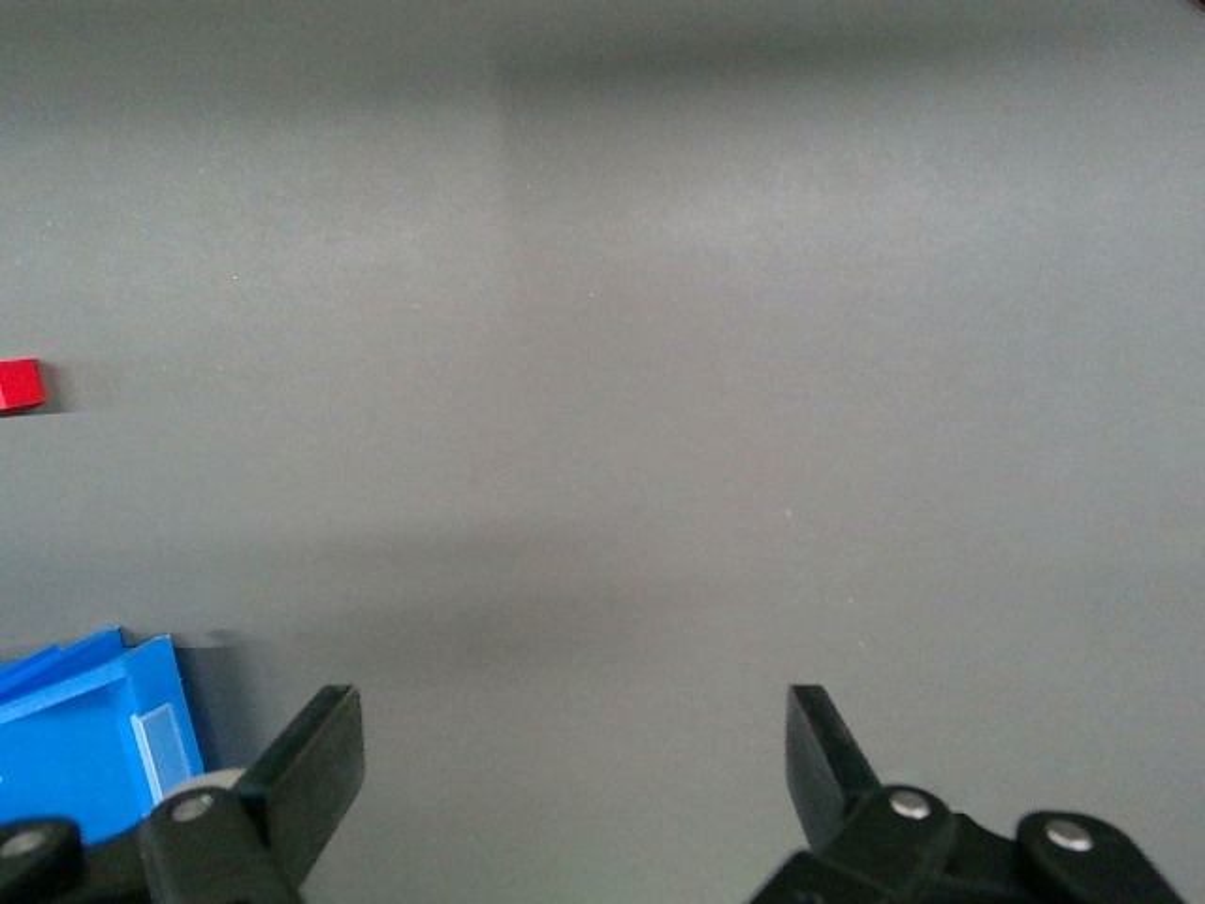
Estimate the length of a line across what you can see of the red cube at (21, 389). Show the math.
Actual size ≈ 3.7 cm
Endpoints: (18, 360), (23, 406)
Apparent size = √((23 - 18)² + (406 - 360)²) = 46 px
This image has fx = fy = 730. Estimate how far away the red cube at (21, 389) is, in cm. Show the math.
Distance from the camera = focal length × actual size / apparent size = 730 × 3.7 / 46 = 58.7 cm
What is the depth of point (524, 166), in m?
0.527
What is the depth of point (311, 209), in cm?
54.0
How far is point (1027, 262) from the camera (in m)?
0.522
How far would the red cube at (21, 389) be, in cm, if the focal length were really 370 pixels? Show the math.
Distance from the camera = focal length × actual size / apparent size = 370 × 3.7 / 46 = 29.8 cm
